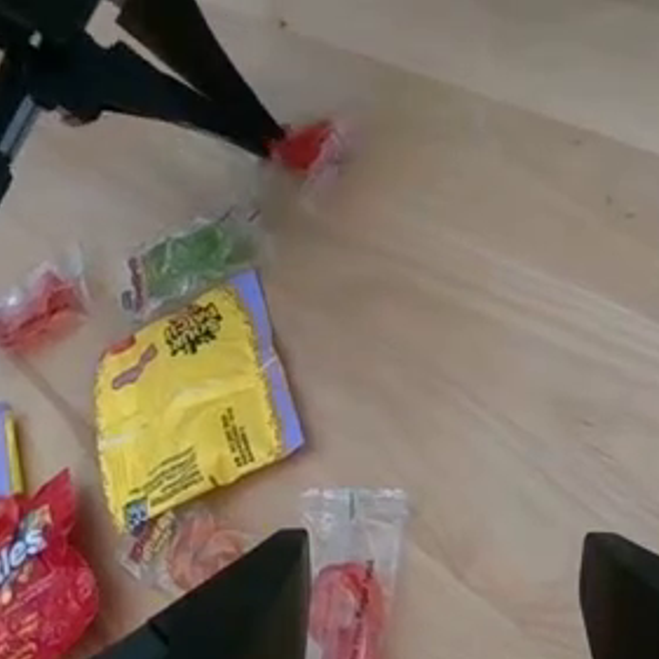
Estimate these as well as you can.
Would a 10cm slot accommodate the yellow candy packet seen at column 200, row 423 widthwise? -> Yes.
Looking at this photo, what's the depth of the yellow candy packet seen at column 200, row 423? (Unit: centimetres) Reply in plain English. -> 26.5cm or so.
